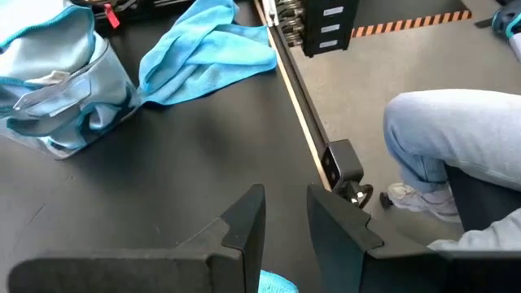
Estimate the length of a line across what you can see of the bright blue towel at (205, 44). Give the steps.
Actual size ≈ 20.5 cm
Opposite edges: (139, 70), (253, 27)
Size in pixels = √((253 - 139)² + (70 - 27)²) = 122 px
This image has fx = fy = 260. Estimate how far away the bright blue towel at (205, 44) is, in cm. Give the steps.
Distance = focal length × actual size / size in pixels = 260 × 20.5 / 122 = 43.7 cm
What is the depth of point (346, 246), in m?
0.069
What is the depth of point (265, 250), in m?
0.288
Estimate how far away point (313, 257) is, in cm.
28.1
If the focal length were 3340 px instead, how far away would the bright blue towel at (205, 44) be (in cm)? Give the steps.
Distance = focal length × actual size / size in pixels = 3340 × 20.5 / 122 = 561.2 cm
